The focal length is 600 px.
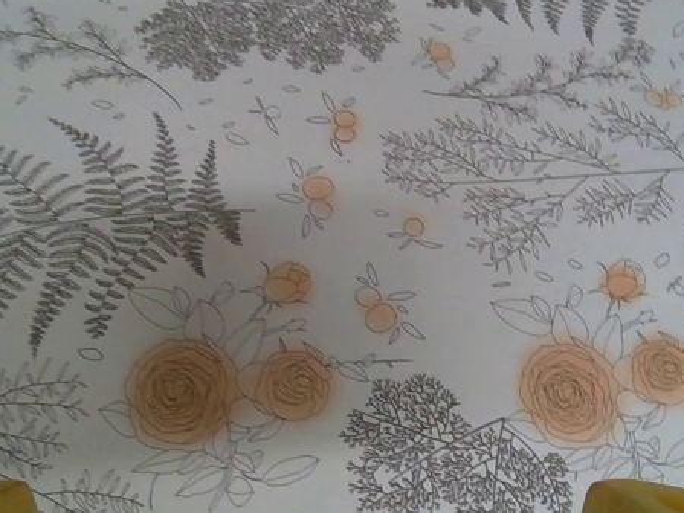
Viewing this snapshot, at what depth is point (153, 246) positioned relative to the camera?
233 mm

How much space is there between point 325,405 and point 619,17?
24.6cm

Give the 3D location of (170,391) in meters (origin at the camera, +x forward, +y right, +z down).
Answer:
(0.212, -0.062, 0.049)

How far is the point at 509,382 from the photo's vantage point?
22.8 cm

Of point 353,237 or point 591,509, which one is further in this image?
point 353,237

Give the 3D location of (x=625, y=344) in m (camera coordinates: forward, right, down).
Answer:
(0.240, 0.114, 0.035)

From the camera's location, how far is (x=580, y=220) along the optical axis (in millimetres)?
260

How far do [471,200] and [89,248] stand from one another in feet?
0.518

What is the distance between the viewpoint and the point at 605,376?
23.4 cm

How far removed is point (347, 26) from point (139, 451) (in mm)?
209

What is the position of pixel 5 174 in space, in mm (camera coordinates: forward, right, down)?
(237, -137, -33)

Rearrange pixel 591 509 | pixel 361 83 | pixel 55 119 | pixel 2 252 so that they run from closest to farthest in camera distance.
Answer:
1. pixel 591 509
2. pixel 2 252
3. pixel 55 119
4. pixel 361 83

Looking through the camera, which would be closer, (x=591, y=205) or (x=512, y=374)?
(x=512, y=374)

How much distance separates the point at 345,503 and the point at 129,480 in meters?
0.076

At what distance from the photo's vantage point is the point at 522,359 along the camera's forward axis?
23.2 centimetres

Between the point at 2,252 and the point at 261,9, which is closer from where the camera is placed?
the point at 2,252

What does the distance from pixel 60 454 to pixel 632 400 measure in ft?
0.701

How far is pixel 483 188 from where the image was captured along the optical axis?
26.1 cm

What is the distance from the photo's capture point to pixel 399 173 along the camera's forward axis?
0.849 feet

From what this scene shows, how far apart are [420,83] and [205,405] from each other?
172mm

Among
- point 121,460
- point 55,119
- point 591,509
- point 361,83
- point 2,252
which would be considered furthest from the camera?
point 361,83

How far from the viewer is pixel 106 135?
0.249 m

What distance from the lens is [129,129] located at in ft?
0.826
